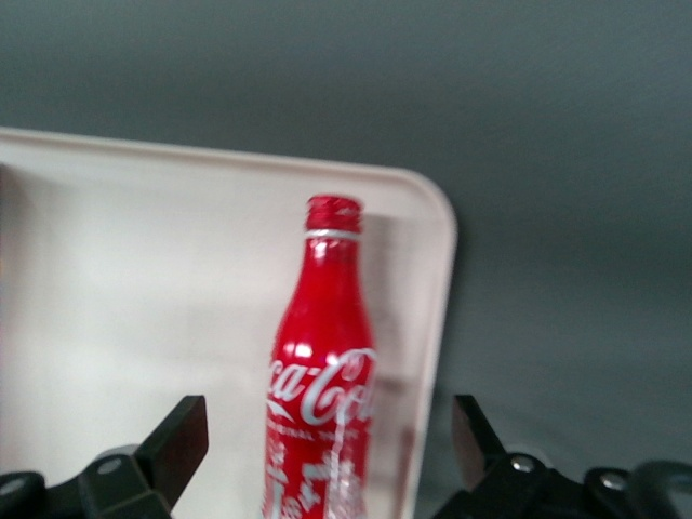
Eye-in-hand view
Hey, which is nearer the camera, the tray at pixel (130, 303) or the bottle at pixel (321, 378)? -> The bottle
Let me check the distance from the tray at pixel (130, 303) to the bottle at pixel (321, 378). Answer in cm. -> Roughly 14.7 centimetres
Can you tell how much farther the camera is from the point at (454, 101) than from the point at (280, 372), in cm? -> Roughly 3.9 centimetres
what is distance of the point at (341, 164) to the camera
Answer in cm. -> Roughly 24.0 centimetres
